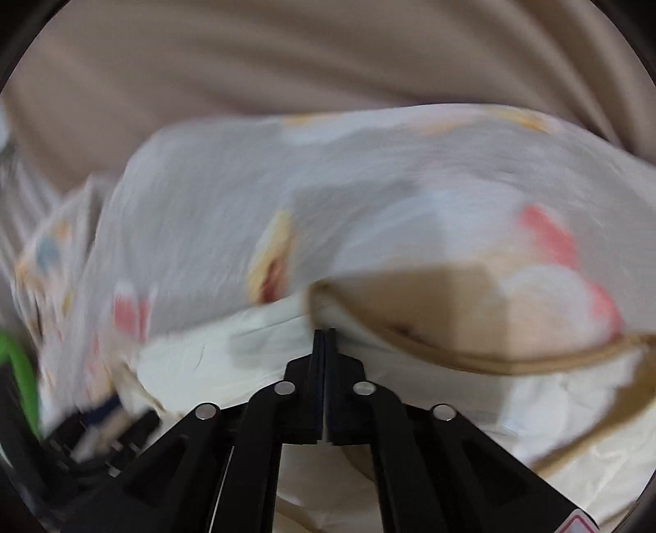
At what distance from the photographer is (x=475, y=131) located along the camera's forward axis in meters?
0.126

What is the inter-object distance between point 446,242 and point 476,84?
156mm

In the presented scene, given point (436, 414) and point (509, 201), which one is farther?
point (509, 201)

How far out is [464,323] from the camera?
92mm

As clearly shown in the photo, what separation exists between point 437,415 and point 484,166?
0.126m

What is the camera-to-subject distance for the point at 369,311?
10.6 centimetres

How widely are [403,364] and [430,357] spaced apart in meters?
0.011

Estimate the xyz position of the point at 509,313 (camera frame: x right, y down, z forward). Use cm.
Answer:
(7.5, 1.6, 8.5)

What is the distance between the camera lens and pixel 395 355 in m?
0.098

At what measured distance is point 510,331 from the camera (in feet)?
0.271

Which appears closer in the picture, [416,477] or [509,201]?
[416,477]

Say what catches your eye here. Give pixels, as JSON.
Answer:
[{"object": "cream garment", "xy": [254, 357]}, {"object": "floral blanket", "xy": [369, 185]}]

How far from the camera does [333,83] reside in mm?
172

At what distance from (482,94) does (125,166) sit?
41.2 centimetres

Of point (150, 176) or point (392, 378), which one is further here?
point (150, 176)

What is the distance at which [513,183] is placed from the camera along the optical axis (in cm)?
10.2

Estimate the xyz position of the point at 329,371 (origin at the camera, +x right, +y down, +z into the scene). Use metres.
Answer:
(0.000, 0.034, 0.086)

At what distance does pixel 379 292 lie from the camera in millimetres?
107
